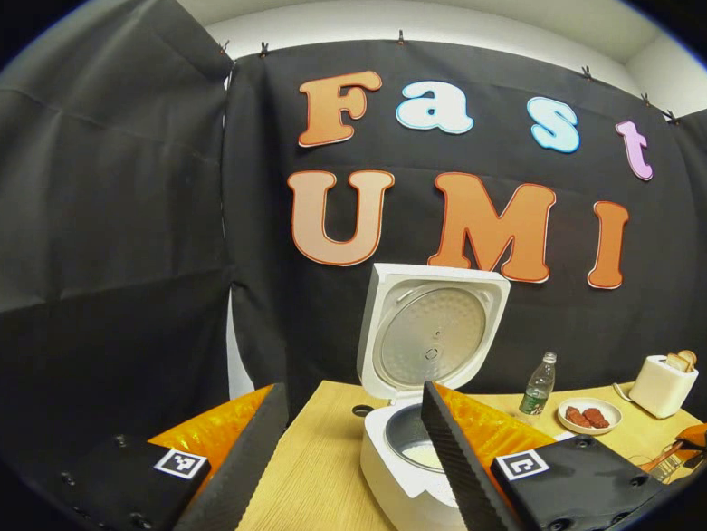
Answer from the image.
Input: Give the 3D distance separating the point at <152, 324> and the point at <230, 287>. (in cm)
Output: approx. 36.3 centimeters
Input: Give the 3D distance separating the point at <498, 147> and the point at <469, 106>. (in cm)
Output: approx. 17.0 centimeters
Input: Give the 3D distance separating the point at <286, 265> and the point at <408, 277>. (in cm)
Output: approx. 59.2 centimeters
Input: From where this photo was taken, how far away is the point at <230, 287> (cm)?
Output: approx. 87.3 centimeters
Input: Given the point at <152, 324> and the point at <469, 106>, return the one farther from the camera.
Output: the point at <469, 106>
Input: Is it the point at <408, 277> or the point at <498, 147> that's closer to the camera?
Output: the point at <408, 277>
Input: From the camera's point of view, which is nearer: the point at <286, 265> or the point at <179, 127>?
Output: the point at <179, 127>
